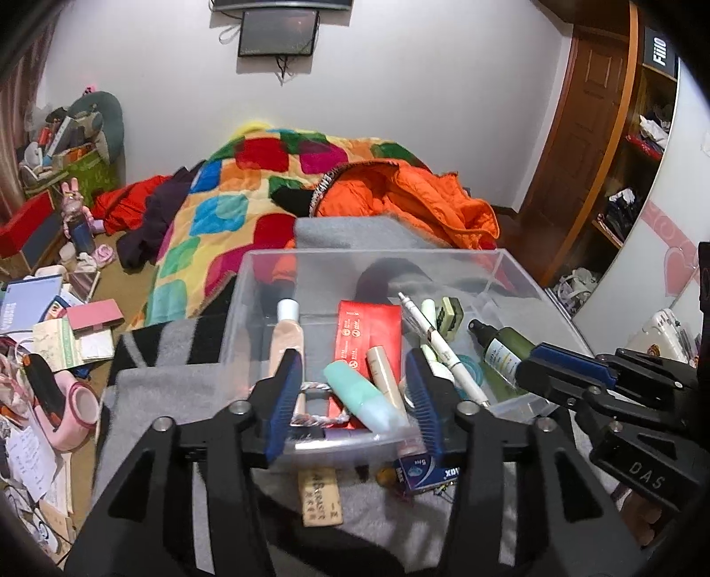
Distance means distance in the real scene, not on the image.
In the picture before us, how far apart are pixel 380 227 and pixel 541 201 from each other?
7.163 feet

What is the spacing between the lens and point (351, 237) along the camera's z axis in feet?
1.19

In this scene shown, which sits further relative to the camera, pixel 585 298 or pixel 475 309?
pixel 585 298

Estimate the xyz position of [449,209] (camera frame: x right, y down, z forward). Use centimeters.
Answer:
(17.1, -14.1, 46.2)

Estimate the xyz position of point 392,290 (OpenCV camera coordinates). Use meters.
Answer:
(0.035, 0.004, 0.260)

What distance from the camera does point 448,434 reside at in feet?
0.22

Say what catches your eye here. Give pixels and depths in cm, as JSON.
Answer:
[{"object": "patchwork quilt", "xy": [249, 187], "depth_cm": 59.9}, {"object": "red packet", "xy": [368, 329], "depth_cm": 22.5}, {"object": "mint-green tube", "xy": [360, 395], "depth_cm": 17.4}, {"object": "green spray bottle", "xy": [504, 346], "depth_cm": 20.1}, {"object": "small blue box", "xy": [422, 473], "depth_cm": 14.4}, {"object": "floor", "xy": [127, 293], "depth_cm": 54.5}]

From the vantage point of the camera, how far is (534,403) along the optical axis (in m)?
0.14

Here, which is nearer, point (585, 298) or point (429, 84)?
point (585, 298)

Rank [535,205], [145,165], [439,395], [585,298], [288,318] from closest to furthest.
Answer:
[439,395] < [288,318] < [585,298] < [145,165] < [535,205]

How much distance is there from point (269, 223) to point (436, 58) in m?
1.60

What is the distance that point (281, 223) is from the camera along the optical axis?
52.8 centimetres

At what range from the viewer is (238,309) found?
0.541 feet

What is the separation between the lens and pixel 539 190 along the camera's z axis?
72.12 inches

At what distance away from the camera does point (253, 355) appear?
0.19 meters

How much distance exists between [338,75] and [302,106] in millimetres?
280

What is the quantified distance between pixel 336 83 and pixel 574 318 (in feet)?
6.11

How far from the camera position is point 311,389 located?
192 millimetres
